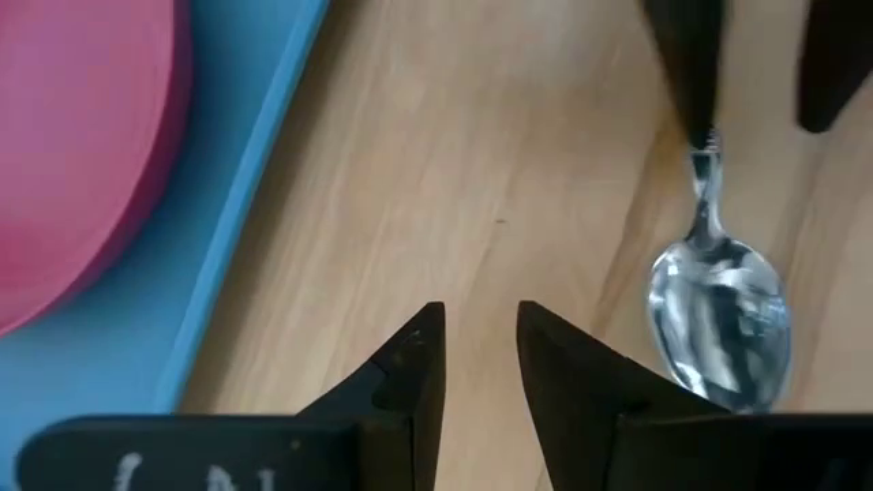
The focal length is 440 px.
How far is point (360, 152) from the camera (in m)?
0.193
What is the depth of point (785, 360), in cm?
14.1
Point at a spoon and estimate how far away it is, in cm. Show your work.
Location: (719, 318)
Opposite edges: (648, 310), (765, 259)
Size in the image = √((765 − 648)² + (310 − 259)²) = 128 px
Physical size ≈ 4.1 cm
Depth = focal length × physical size ÷ size in the image = 440 × 4.1 ÷ 128 = 14.1 cm
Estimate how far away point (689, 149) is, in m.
0.159
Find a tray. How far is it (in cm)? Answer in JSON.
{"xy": [101, 356], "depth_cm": 21.5}
